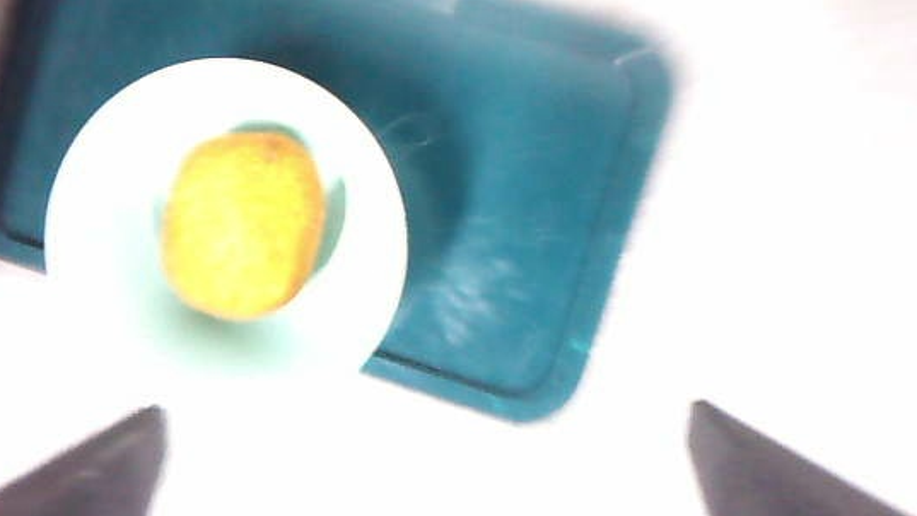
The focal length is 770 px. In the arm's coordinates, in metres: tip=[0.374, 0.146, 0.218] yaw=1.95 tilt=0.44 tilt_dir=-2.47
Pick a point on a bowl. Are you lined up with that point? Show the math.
Bowl: pixel (364, 211)
Going straight down, the gripper lands at: (489, 338)
Error right in the image ≈ -0.044 m
Error up in the image ≈ 0.047 m
Image right, in the arm's axes = (cos(yaw), sin(yaw)) = (cos(1.95), sin(1.95)) = (-0.370, 0.929)
Image up, in the arm's axes = (-sin(yaw), cos(yaw)) = (-0.929, -0.370)
Move = error right · image right + error up · image up = -0.044 · (-0.370, 0.929) + 0.047 · (-0.929, -0.370) = (-0.027, -0.058) m
New position = tip + move = (0.374, 0.146) + (-0.027, -0.058) = (0.347, 0.088) m
Distance to move = √((-0.027)² + (-0.058)²) = 0.064 m
Lined up (within 0.02 m)? 0.064 ≥ 0.02, so no
